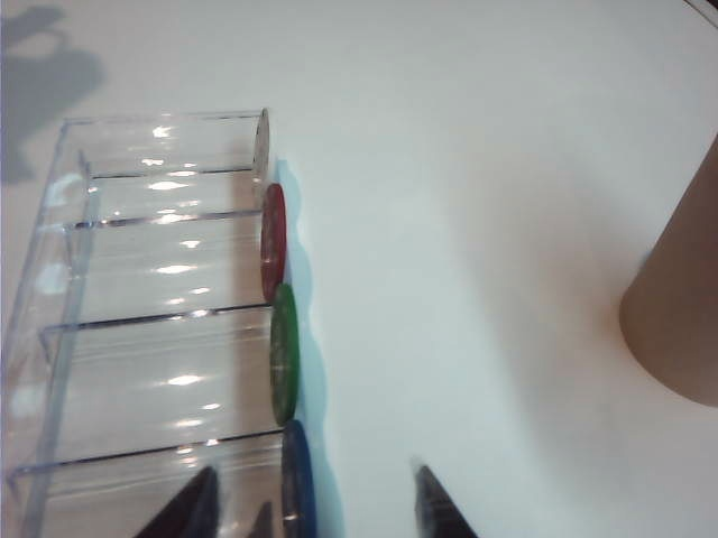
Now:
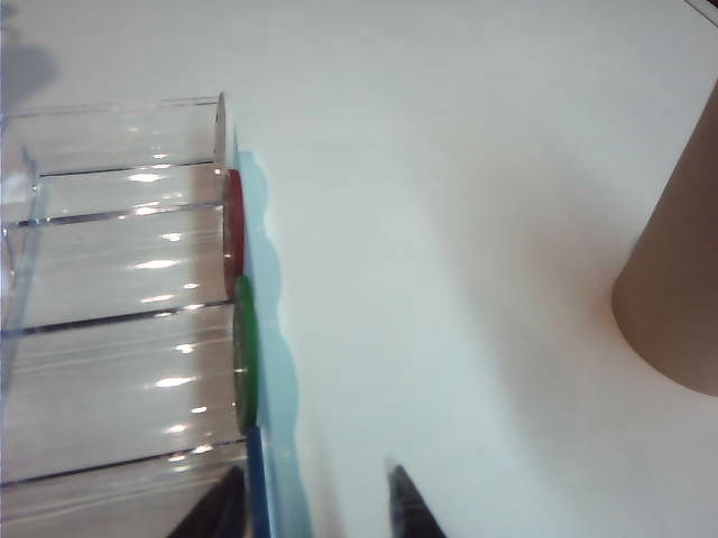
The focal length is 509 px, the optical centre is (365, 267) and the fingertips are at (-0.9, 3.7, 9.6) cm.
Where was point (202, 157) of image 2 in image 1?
[242, 165]
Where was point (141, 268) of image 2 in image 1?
[187, 269]
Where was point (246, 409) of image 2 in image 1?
[286, 403]
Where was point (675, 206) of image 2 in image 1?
[681, 233]
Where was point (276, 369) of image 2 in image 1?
[310, 366]
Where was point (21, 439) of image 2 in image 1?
[77, 423]
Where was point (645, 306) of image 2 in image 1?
[650, 322]
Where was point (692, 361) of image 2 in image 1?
[691, 374]
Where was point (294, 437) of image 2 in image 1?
[323, 430]
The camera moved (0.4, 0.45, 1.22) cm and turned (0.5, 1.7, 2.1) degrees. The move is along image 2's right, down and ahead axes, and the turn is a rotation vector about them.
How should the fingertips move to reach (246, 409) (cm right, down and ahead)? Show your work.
Same point in image 1: (286, 403)
Lens distortion: small
With the camera's turn undone = (286, 403) rotated by (-0.5, -1.7, -2.1) degrees = (275, 412)
Parallax in x = 275 - 246 = 29 px
Pixels from centre = 275 - 365 = -90 px
Depth = (focal length · move right - pixels from centre · move ahead) / parallax = (509 · 0.4 - (-90) · 1.22) / 29 = (203.6 - (-109.8)) / 29 = 313.4 / 29 = 10.8 cm
Right of the camera = (x - centre x) · depth / focal length = (246 - 365) · 10.8 / 509 = -2.5 cm
Down from the camera = (y - centre y) · depth / focal length = (409 - 267) · 10.8 / 509 = 3.0 cm
Offset = (right, down, depth) - fingertips = (-2.5, 3.0, 10.8) - (-0.9, 3.7, 9.6) = (-1.6, -0.7, 1.2) cm
Would closing now pinch that exact spot? maybe
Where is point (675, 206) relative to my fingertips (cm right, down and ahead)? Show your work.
Same point in image 1: (681, 233)
Lens distortion: small
With the camera's turn undone = (681, 233) rotated by (-0.5, -1.7, -2.1) degrees = (659, 227)
Parallax in y = 227 - 206 = 21 px
Pixels from centre = 227 - 267 = -40 px
Depth = (focal length · move down - pixels from centre · move ahead) / parallax = (509 · 0.45 - (-40) · 1.22) / 21 = (229.05 - (-48.8)) / 21 = 277.85 / 21 = 13.2 cm
Right of the camera = (x - centre x) · depth / focal length = (675 - 365) · 13.2 / 509 = 8.0 cm
Down from the camera = (y - centre y) · depth / focal length = (206 - 267) · 13.2 / 509 = -1.6 cm
Offset = (right, down, depth) - fingertips = (8.0, -1.6, 13.2) - (-0.9, 3.7, 9.6) = (8.9, -5.3, 3.6) cm
Would closing now pinch that exact spot? no
